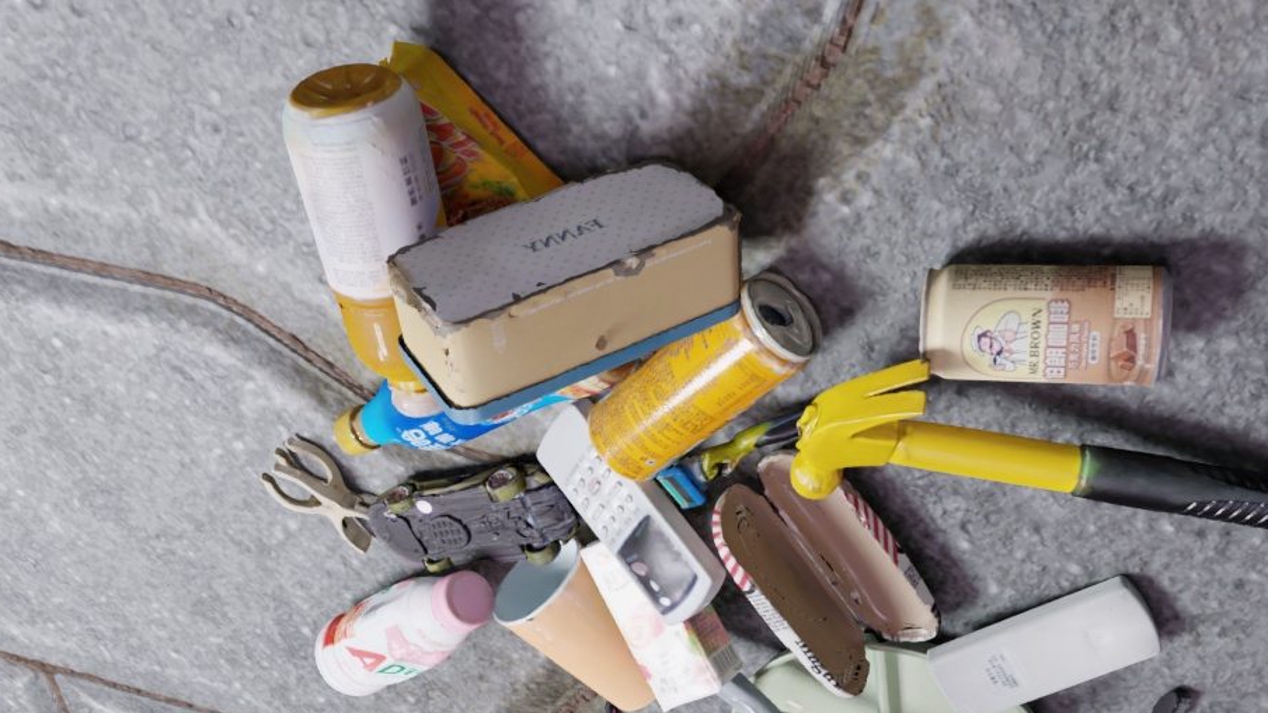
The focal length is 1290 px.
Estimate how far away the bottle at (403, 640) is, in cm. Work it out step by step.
Endpoints: (319, 673), (491, 586)
Physical span ≈ 14.0 cm
Span in pixels = √((491 - 319)² + (673 - 586)²) = 193 px
Distance from the camera = focal length × physical span / span in pixels = 1290 × 14.0 / 193 = 93.6 cm
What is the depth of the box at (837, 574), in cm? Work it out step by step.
Endpoints: (768, 455), (913, 642)
Physical span ≈ 14.5 cm
Span in pixels = √((913 - 768)² + (642 - 455)²) = 237 px
Distance from the camera = focal length × physical span / span in pixels = 1290 × 14.5 / 237 = 78.9 cm
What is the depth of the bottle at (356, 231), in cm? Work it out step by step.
Endpoints: (338, 67), (427, 416)
Physical span ≈ 18.9 cm
Span in pixels = √((427 - 338)² + (416 - 67)²) = 360 px
Distance from the camera = focal length × physical span / span in pixels = 1290 × 18.9 / 360 = 67.7 cm
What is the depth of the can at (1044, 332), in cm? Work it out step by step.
Endpoints: (920, 323), (1170, 326)
Physical span ≈ 12.6 cm
Span in pixels = √((1170 - 920)² + (326 - 323)²) = 250 px
Distance from the camera = focal length × physical span / span in pixels = 1290 × 12.6 / 250 = 65.0 cm
